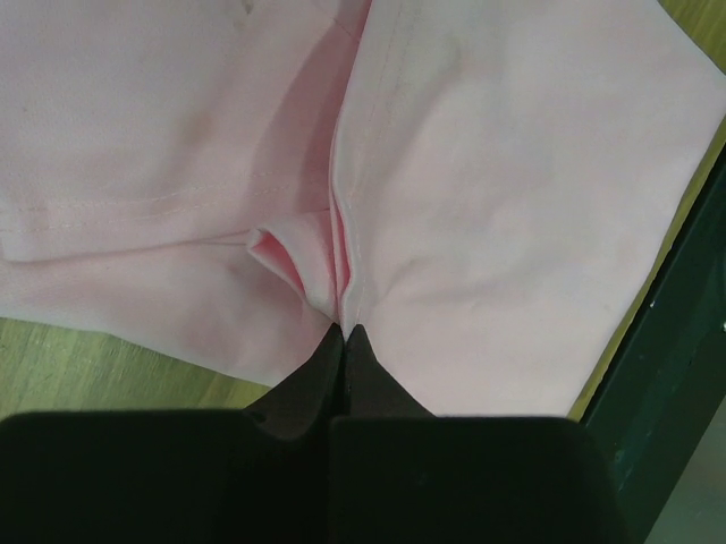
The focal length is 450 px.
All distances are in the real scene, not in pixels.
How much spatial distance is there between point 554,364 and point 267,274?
0.548ft

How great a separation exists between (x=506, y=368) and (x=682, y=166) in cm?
15.0

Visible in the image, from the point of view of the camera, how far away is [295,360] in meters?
0.190

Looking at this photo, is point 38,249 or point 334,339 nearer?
point 334,339

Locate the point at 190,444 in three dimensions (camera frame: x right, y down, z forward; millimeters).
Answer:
(-13, 12, 32)

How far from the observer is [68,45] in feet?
0.460

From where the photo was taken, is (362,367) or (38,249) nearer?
(362,367)

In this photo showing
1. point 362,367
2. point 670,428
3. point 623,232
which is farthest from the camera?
point 670,428

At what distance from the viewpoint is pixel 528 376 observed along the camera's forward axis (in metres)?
0.243

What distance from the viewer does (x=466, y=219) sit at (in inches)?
7.90

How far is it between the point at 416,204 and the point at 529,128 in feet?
0.220

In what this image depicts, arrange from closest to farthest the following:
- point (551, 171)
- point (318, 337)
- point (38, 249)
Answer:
point (38, 249) < point (318, 337) < point (551, 171)

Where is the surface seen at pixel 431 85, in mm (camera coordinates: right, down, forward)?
(27, -78, 179)

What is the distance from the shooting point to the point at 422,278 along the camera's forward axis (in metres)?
0.199

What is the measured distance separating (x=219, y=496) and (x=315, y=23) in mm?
174

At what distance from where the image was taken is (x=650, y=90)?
22.5cm

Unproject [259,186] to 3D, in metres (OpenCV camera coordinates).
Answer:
(-0.041, -0.035, 0.171)

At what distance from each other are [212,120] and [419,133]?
0.080m

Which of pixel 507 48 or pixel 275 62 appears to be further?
pixel 507 48

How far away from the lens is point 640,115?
0.226 metres

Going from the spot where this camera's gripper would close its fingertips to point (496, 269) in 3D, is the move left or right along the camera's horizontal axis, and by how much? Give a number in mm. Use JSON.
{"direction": "right", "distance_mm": 69}

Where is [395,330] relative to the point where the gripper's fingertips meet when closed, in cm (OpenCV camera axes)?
(2.0, 0.5, 5.4)

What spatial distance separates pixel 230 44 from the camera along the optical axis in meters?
0.156

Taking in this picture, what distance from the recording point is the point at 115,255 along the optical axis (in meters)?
0.161

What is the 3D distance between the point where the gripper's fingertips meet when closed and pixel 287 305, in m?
0.044

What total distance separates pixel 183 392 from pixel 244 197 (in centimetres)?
8.7

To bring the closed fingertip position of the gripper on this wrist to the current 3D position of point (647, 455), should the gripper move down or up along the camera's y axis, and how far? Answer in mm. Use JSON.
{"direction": "down", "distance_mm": 112}
